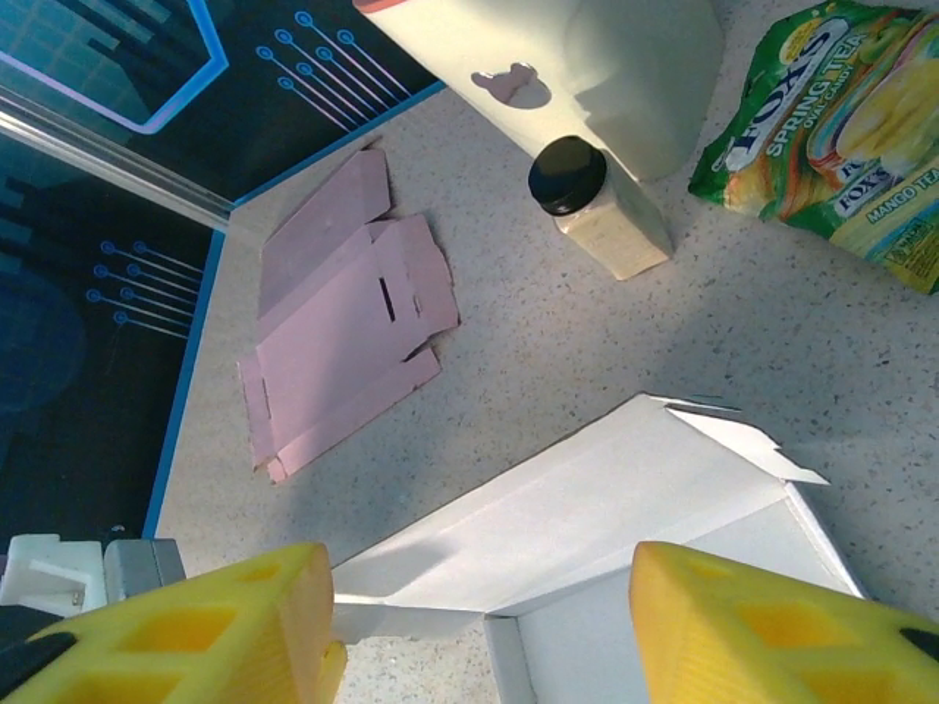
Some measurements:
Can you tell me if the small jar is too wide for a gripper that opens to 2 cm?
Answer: Yes.
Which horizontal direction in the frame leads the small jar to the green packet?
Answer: Right.
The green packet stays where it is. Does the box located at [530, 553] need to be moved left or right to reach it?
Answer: Right.
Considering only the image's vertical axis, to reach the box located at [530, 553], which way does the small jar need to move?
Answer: Down.
